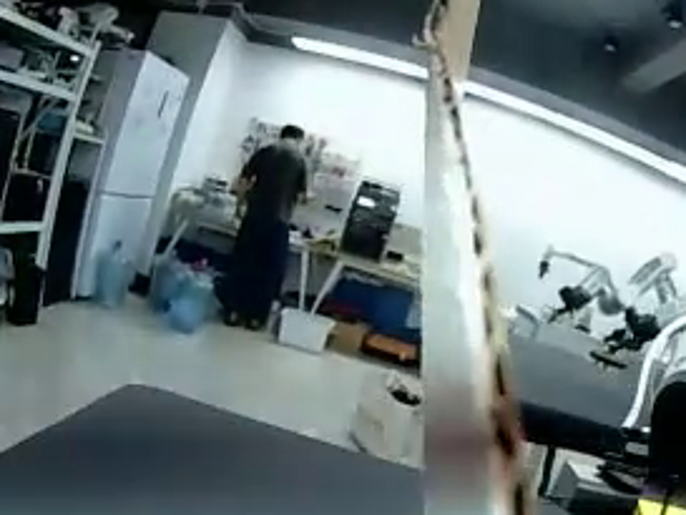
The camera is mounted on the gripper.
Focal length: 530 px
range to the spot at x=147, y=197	433 cm
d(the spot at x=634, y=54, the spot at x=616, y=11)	47 cm
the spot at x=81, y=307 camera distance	358 cm
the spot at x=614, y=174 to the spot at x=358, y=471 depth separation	393 cm
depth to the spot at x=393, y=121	490 cm
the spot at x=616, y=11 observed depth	341 cm
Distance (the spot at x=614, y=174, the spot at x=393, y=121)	214 cm
